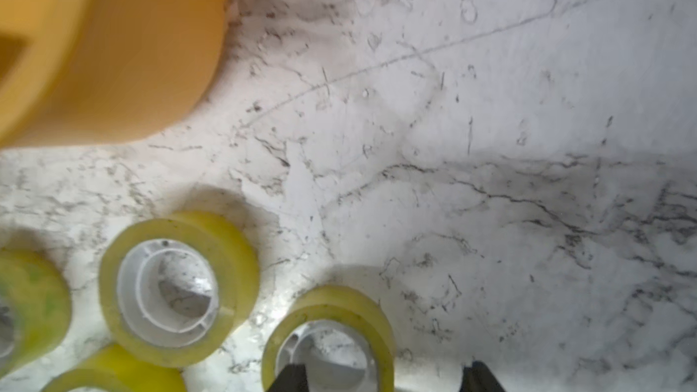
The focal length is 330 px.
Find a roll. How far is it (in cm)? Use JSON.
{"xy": [179, 277], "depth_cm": 13.1}
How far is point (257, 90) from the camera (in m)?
0.12
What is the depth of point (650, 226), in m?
0.12
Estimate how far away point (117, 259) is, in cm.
11.2
